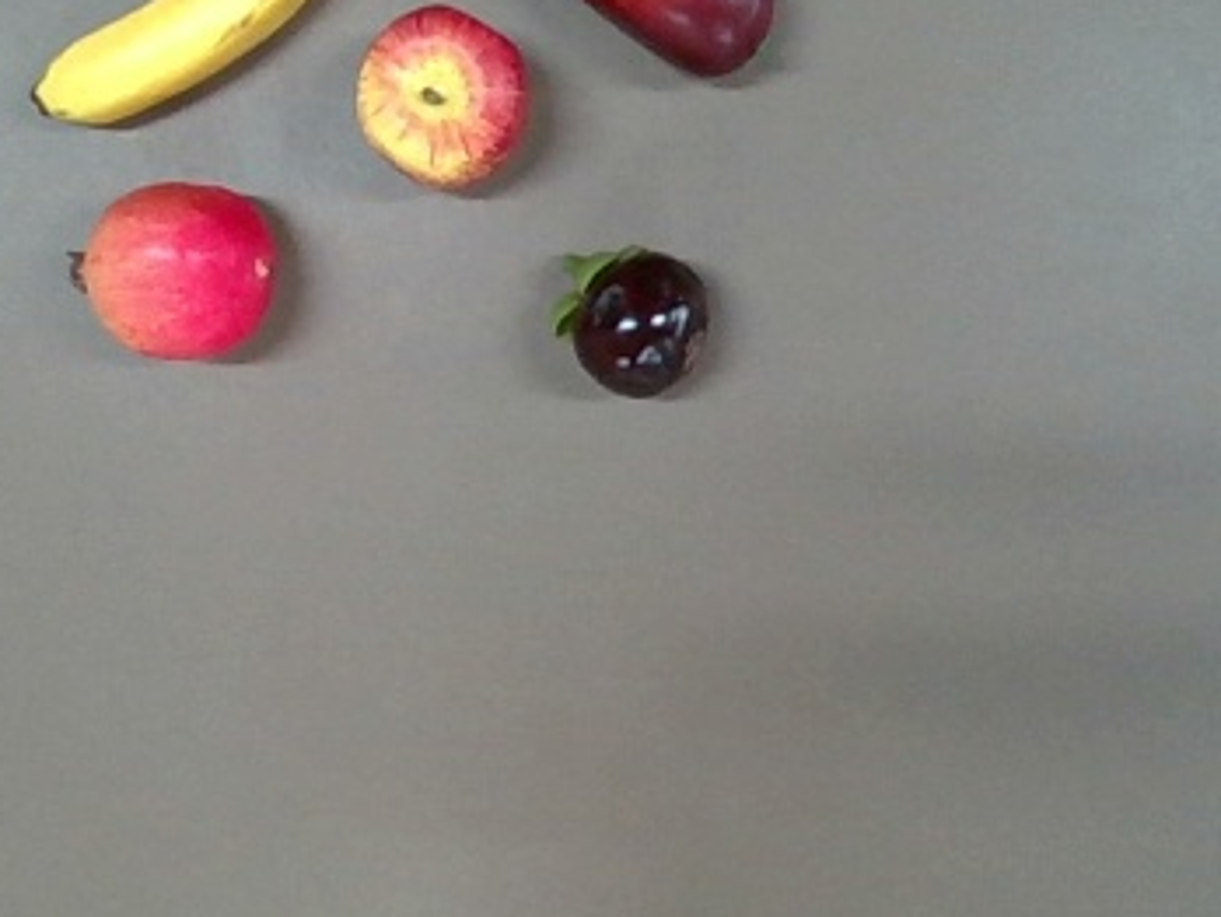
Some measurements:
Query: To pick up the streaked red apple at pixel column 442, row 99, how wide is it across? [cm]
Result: I'd estimate 6.8 cm.
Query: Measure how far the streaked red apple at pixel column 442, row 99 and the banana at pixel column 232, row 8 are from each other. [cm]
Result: I'd say 10.3 cm.
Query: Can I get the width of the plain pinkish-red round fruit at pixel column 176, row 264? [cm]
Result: I'd put it at 8.3 cm.
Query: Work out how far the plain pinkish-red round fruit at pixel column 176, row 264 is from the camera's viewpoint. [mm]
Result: It's about 556 mm away.
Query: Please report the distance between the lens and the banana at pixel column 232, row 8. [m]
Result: Looks like 0.565 m.
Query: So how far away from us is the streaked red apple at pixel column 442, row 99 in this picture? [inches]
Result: That's 21.3 in.
